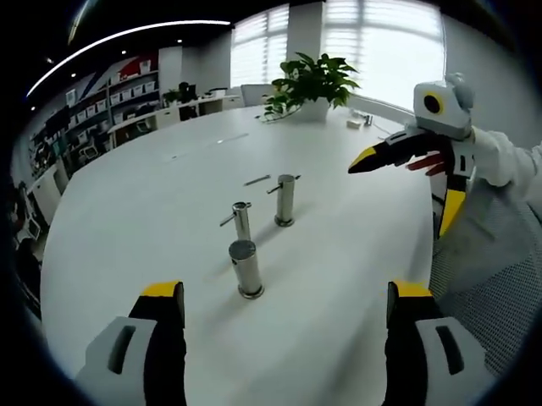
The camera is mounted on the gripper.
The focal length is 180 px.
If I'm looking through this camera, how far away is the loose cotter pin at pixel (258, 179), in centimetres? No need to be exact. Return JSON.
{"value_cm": 32}
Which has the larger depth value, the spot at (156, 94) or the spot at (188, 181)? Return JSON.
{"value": "spot at (156, 94)"}
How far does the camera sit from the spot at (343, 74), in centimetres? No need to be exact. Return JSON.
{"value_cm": 63}
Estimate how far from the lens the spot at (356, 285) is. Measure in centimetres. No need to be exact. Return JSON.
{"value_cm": 17}
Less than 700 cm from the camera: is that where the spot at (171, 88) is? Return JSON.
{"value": true}
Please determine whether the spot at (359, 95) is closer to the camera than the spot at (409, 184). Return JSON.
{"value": false}
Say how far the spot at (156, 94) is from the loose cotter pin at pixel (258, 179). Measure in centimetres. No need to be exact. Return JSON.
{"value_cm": 508}
